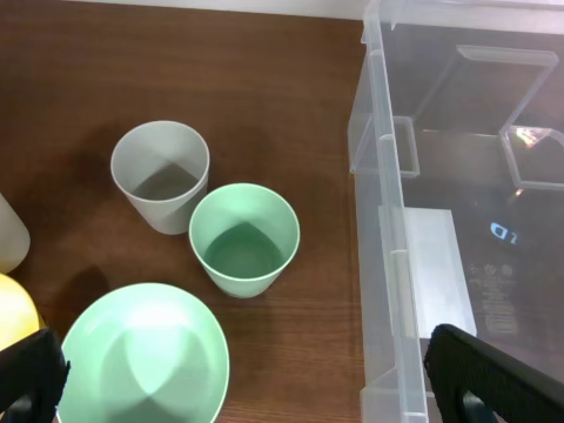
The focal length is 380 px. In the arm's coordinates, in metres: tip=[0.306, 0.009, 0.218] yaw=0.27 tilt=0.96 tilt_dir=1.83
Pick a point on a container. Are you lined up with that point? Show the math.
Container: at (488, 122)
Where the gripper would land, going straight down: (241, 399)
Gap right in the picture ≈ 0.260 m
Gap up in the picture ≈ 0.268 m
Picture right, in the arm's axes = (cos(yaw), sin(yaw)) = (cos(0.27), sin(0.27)) = (0.964, 0.267)
Picture up, in the arm's axes = (-sin(yaw), cos(yaw)) = (-0.267, 0.964)
Move = gap right × picture right + gap up × picture up = 0.260 × (0.964, 0.267) + 0.268 × (-0.267, 0.964) = (0.179, 0.328) m
New position = tip + move = (0.306, 0.009) + (0.179, 0.328) = (0.485, 0.337) m
Distance to move = √(0.179² + 0.328²) = 0.374 m
Lined up (within 0.02 m)? 0.374 ≥ 0.02, so no
